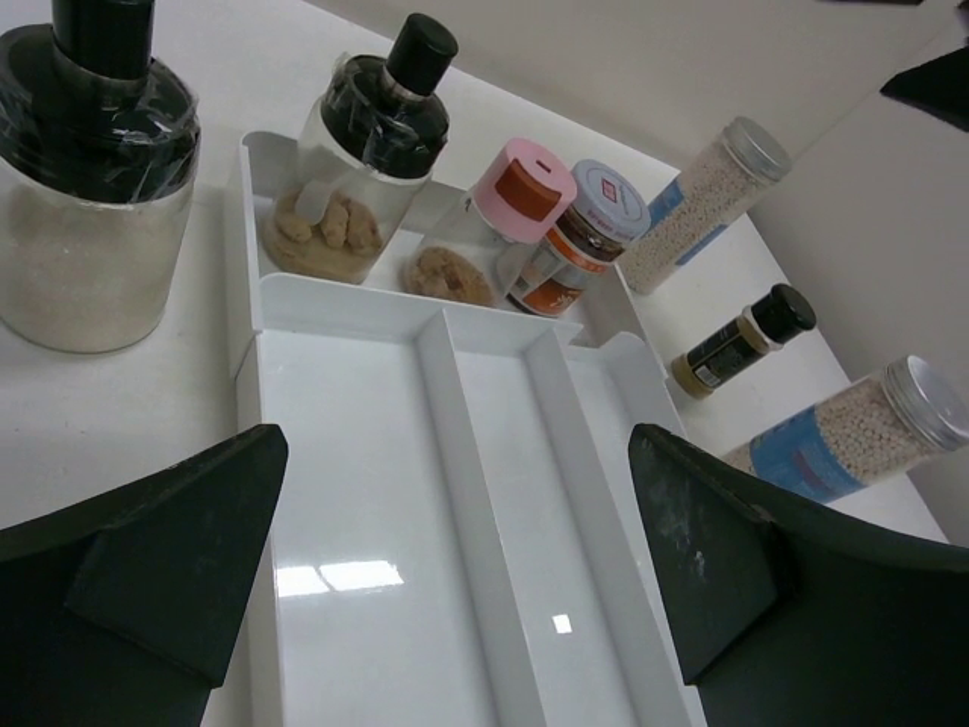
- Distance of the pink-capped bottle @ (526, 188) from the gripper fingertips?
A) 29.3cm B) 11.7cm C) 18.5cm
- C)
- Do you know how far the fingertips are from the small dark bottle @ (782, 314)?
A) 10.4cm B) 19.1cm C) 35.0cm
- C)
